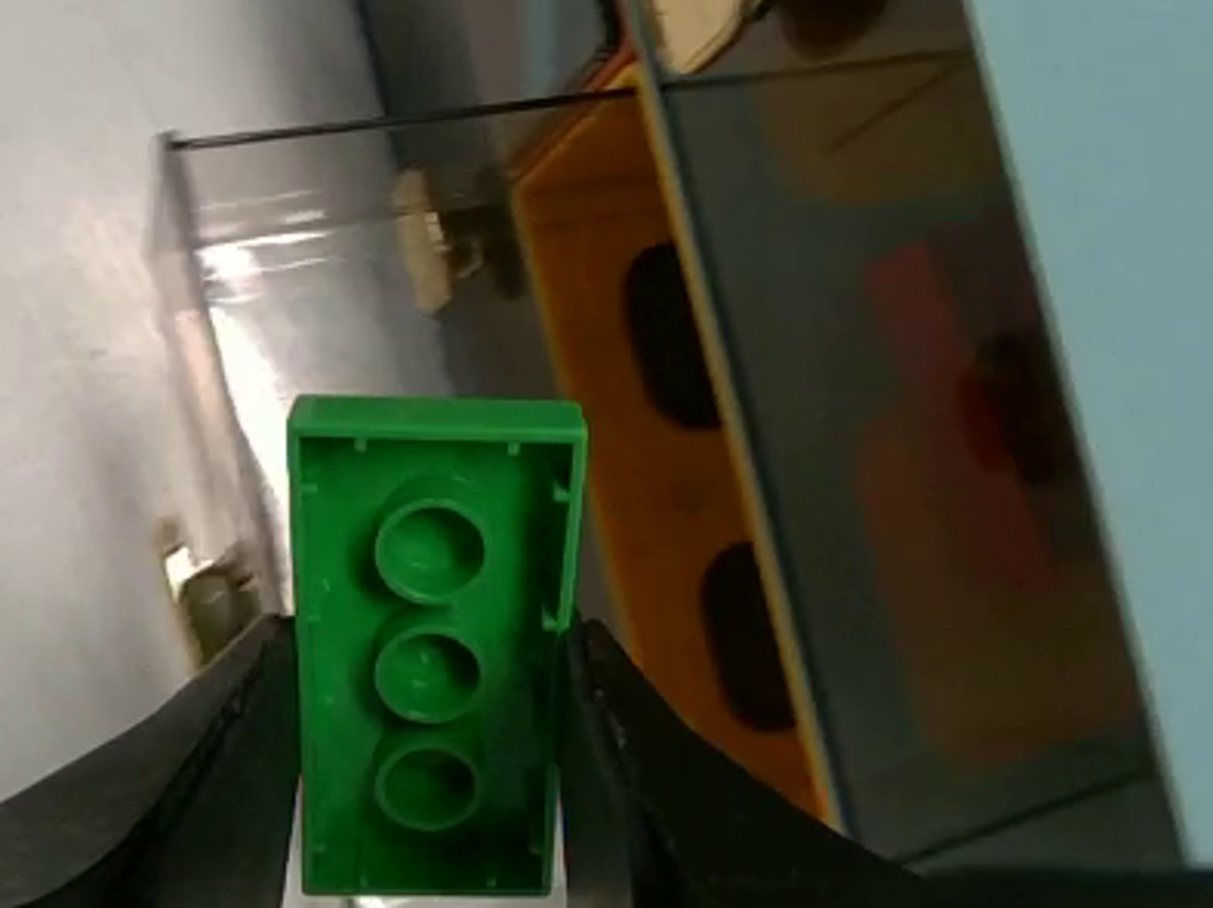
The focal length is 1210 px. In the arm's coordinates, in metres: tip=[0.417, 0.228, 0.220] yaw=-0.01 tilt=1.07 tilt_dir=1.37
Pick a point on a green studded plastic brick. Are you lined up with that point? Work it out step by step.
Green studded plastic brick: pixel (432, 506)
Spot straight below the gripper: (433, 644)
Error right in the image ≈ -0.005 m
Error up in the image ≈ 0.015 m
Image right, in the arm's axes = (cos(yaw), sin(yaw)) = (cos(-0.01), sin(-0.01)) = (1.000, -0.010)
Image up, in the arm's axes = (-sin(yaw), cos(yaw)) = (0.010, 1.000)
Move = error right × image right + error up × image up = -0.005 × (1.000, -0.010) + 0.015 × (0.010, 1.000) = (-0.005, 0.015) m
New position = tip + move = (0.417, 0.228) + (-0.005, 0.015) = (0.412, 0.243) m
Distance to move = √((-0.005)² + 0.015²) = 0.016 m
Lined up (within 0.02 m)? 0.016 < 0.02, so yes
